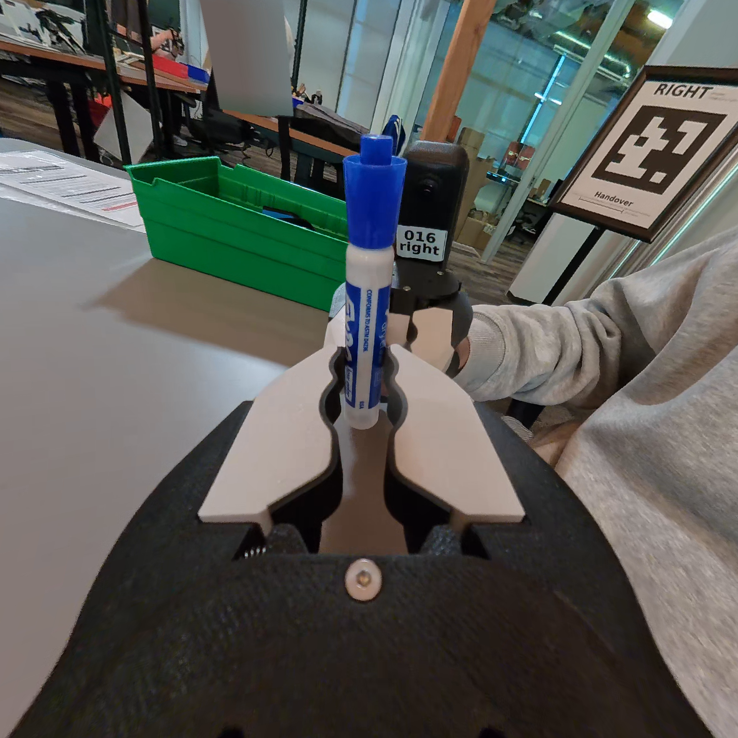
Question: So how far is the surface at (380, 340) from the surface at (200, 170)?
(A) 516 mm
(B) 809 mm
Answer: A

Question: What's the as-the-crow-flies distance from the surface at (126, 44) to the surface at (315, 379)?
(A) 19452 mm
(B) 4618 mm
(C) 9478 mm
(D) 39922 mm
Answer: B

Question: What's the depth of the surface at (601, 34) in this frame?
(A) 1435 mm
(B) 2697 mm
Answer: B

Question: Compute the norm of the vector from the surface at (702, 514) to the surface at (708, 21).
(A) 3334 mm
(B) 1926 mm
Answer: A

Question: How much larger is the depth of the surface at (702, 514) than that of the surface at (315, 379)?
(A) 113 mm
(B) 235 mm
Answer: A

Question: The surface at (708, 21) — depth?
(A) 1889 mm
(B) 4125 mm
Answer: A

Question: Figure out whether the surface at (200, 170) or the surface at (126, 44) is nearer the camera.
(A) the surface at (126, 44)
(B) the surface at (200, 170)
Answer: B

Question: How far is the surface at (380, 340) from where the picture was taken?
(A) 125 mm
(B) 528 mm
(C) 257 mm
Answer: A

